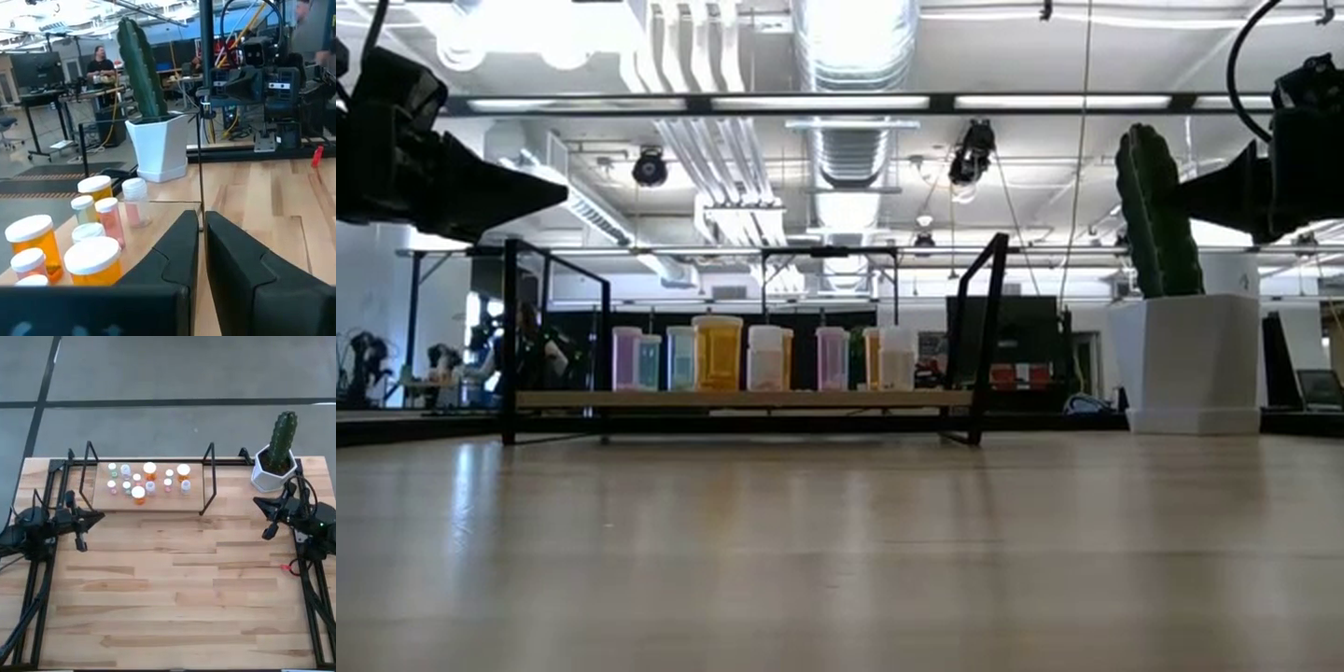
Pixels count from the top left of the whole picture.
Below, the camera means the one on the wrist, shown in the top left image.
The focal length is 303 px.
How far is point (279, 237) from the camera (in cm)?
35.0
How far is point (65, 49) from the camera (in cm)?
382.5
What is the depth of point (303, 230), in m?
0.357
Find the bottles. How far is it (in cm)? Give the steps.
Location: (94, 247)
Edge pixels: (64, 260), (120, 260)
Apparent span = 120 - 64 = 56 px
Actual span ≈ 4.5 cm
Distance from the camera = focal length * actual span / apparent span = 303 * 4.5 / 56 = 24.3 cm
